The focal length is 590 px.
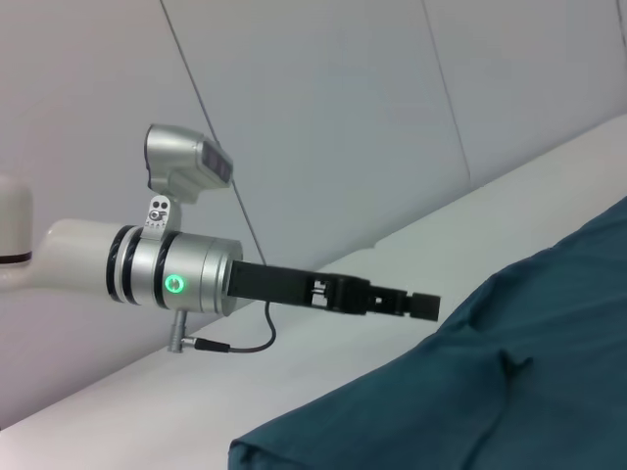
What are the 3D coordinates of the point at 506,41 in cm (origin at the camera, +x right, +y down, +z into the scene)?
(31.4, -32.9, 100.5)

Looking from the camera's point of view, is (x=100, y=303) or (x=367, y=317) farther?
(x=100, y=303)

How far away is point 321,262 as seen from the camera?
93.2cm

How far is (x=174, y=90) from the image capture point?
31.12 inches

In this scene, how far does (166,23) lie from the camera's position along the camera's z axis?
30.28 inches

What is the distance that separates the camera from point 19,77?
712mm

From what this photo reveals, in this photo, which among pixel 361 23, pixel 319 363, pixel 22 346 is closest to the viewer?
pixel 319 363

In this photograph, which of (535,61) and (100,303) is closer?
(100,303)

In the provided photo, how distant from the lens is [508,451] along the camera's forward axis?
0.403 meters

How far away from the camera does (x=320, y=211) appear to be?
0.917 metres

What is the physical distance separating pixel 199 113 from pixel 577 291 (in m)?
0.522

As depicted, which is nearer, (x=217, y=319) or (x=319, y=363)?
(x=319, y=363)

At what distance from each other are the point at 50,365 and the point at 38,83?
36.0cm

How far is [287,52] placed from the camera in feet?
2.776

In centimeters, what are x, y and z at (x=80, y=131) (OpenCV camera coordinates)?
(-29.9, -13.3, 75.3)

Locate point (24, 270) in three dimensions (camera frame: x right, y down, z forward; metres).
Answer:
(-0.221, 0.025, 0.449)

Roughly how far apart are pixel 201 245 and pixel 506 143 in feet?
2.447

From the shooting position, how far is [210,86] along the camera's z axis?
2.656ft

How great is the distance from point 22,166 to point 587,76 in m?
0.945

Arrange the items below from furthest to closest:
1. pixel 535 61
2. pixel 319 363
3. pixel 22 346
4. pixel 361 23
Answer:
pixel 535 61, pixel 361 23, pixel 22 346, pixel 319 363

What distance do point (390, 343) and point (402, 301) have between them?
0.511 feet

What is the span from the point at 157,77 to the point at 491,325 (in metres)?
0.519

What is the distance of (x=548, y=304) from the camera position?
0.571 m
